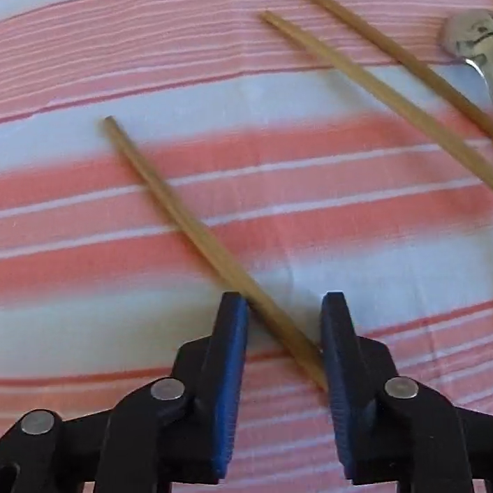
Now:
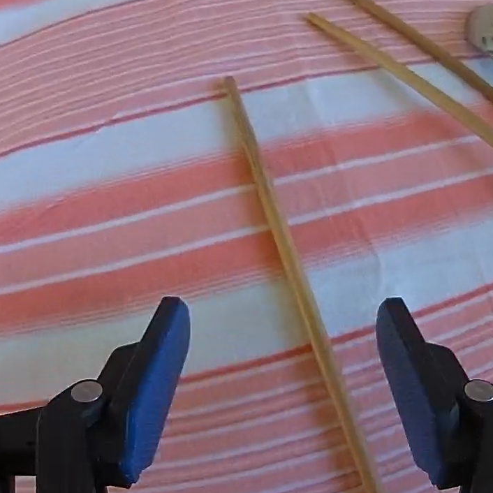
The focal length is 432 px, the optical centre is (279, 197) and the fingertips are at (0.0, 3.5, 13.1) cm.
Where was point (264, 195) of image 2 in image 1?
[163, 194]
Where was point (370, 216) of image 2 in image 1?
[290, 224]
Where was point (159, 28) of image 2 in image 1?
[113, 22]
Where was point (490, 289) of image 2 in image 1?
[429, 323]
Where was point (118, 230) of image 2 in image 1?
[27, 217]
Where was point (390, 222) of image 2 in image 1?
[313, 233]
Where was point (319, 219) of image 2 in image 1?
[231, 223]
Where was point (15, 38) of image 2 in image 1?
out of view
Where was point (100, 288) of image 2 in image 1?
[1, 273]
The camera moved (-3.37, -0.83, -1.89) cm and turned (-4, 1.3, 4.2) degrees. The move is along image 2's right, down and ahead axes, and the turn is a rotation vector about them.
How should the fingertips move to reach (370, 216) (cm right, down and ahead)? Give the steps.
In image 1: (290, 224)
Lens distortion: small
Corrected for the turn = (290, 224) rotated by (4, -1.3, -4.2) degrees = (281, 193)
Disparity in x = 281 − 370 = -89 px
Pixels from centre = 281 − 279 = 2 px
Depth = (focal length × move right − pixels from centre × move ahead) ÷ disparity = (432 × (-3.37) − 2 × (-1.89)) ÷ (-89) = (-1455.84 − (-3.78)) ÷ (-89) = -1452.06 ÷ (-89) = 16.3 cm
Right of the camera = (x − centre x) × depth ÷ focal length = (370 − 279) × 16.3 ÷ 432 = 3.4 cm
Down from the camera = (y − centre y) × depth ÷ focal length = (216 − 197) × 16.3 ÷ 432 = 0.7 cm
Offset = (right, down, depth) − fingertips = (3.4, 0.7, 16.3) − (0.0, 3.5, 13.1) = (3.4, -2.8, 3.2) cm
Between the fingers? no
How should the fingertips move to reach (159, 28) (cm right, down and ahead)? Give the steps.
In image 1: (113, 22)
Lens distortion: too large to triangulate
Depth by eye ≈ 20.0 cm
Right of the camera ≈ -6.1 cm
Down from the camera ≈ -8.5 cm
Offset = (right, down, depth) − fingertips = (-6.1, -8.5, 20.0) − (0.0, 3.5, 13.1) = (-6.1, -12.0, 6.9) cm
Between the fingers? no
